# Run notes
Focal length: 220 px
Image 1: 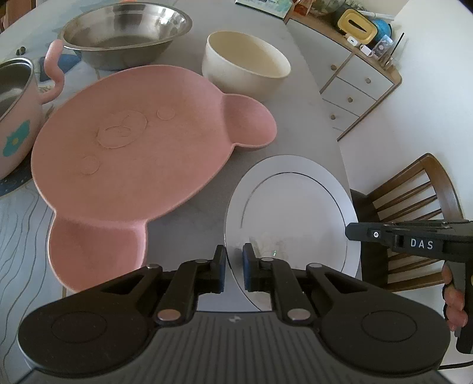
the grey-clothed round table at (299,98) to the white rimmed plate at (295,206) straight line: 0.222 m
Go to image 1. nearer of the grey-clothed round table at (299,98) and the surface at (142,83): the surface at (142,83)
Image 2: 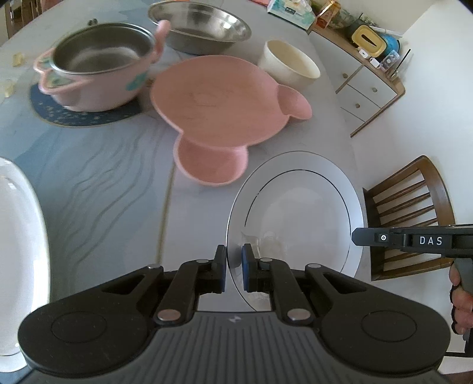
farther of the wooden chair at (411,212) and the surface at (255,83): the wooden chair at (411,212)
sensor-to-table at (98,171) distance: 0.196 m
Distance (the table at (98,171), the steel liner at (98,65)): 0.148 m
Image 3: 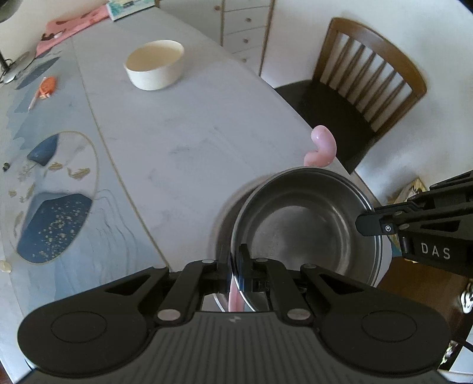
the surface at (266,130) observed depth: 0.337 m
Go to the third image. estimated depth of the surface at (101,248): 0.255 m
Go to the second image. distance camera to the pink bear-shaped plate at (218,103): 0.285 m
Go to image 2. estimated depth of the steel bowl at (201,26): 0.335 m
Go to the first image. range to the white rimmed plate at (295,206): 0.197 m
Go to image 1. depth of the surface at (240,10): 0.453 m
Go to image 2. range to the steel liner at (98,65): 0.206 m
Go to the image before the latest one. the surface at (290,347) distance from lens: 0.046 m
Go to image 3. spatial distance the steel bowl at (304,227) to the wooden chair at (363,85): 0.894 m
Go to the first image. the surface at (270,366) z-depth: 0.040 m
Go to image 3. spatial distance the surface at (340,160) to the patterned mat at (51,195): 0.804 m
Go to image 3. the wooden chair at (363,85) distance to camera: 0.732 m
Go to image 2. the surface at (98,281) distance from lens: 0.159 m
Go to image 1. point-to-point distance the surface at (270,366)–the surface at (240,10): 0.693 m
